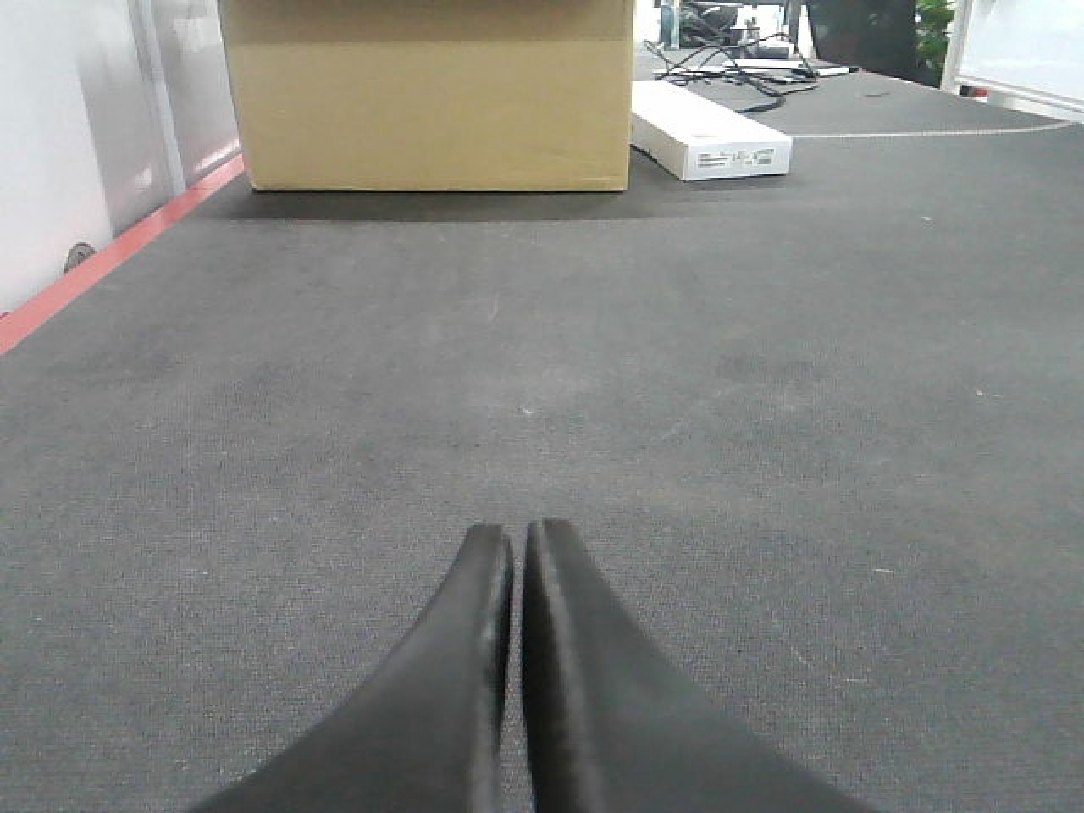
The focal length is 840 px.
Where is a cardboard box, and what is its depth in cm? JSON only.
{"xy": [359, 94], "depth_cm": 92.8}
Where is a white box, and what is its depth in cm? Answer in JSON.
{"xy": [690, 134], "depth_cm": 105.7}
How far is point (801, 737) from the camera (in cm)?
28.7
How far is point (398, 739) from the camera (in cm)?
6.7
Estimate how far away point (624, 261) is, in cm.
74.9
